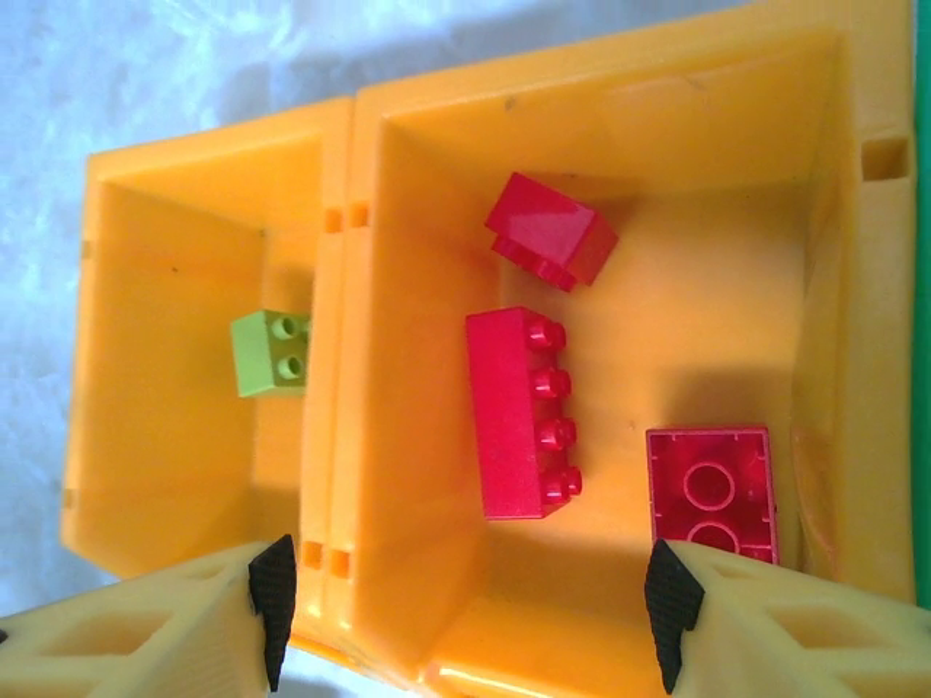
Query: If the arm swaps the places of the red lego at <525, 435> and the green lego at <269, 338>, which way does the green lego at <269, 338> travel in the image, right or left?
Result: right
Query: Trading the positions of the green lego at <269, 338> and the red lego at <525, 435>, which of them, the green lego at <269, 338> or the red lego at <525, 435>, moves to the right?
Result: the green lego
